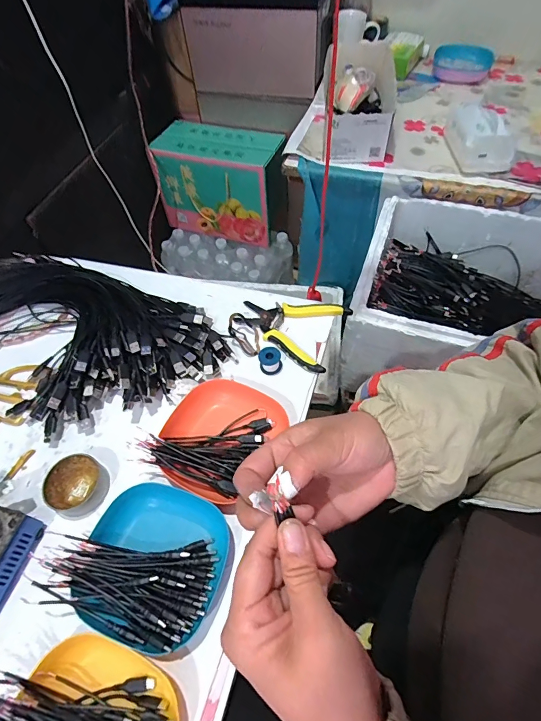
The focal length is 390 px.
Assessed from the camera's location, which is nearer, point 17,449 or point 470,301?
point 17,449

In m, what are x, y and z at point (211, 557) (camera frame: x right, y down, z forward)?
(-0.060, 0.200, 0.393)

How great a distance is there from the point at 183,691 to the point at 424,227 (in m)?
0.804

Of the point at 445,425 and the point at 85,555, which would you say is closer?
the point at 445,425

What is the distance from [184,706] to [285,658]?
21.5cm

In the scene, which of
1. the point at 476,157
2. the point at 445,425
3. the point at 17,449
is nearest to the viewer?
the point at 445,425

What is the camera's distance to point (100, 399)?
515 millimetres

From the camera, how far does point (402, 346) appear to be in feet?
1.971

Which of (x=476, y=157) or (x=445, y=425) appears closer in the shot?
(x=445, y=425)

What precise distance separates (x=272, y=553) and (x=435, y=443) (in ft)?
0.434

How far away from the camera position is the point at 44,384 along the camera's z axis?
519 mm

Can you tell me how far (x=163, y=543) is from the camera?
0.411 metres

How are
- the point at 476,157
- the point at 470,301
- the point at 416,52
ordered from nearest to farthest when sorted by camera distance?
1. the point at 470,301
2. the point at 476,157
3. the point at 416,52

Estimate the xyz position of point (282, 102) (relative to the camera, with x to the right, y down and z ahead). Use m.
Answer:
(0.028, -0.605, 0.907)

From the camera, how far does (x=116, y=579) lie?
0.371 meters

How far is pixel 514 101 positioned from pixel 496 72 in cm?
13.5

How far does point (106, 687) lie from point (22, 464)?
26.2 centimetres

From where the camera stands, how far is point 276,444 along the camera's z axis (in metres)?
0.283

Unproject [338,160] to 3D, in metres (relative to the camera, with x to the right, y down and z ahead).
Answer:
(0.134, -0.392, 0.758)

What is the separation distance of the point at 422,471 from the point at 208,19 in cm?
101.0

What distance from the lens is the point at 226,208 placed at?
103.0 centimetres

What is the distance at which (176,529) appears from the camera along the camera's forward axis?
0.415m

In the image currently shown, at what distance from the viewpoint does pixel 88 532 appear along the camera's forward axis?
1.407 feet
